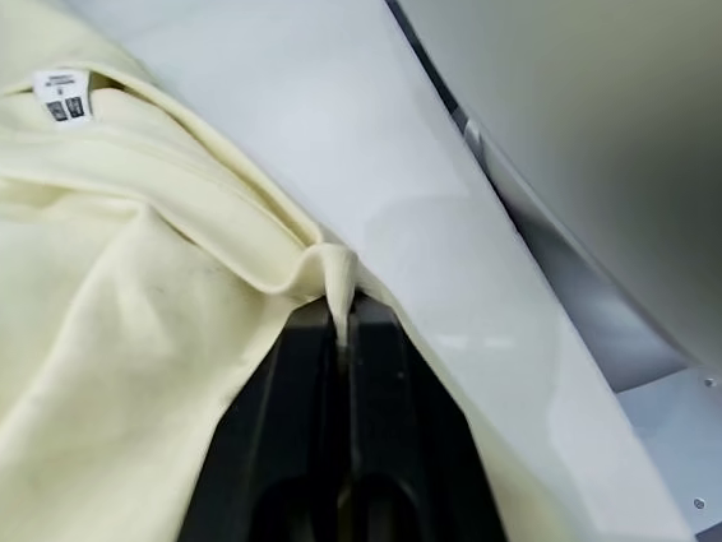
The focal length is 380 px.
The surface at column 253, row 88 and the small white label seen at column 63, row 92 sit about 6.4cm from each other.
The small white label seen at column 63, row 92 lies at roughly 13.8cm from the camera.
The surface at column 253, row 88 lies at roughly 14.0cm from the camera.
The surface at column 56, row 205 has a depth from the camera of 11.7cm.
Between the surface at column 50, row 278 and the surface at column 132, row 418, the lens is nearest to the surface at column 132, row 418.
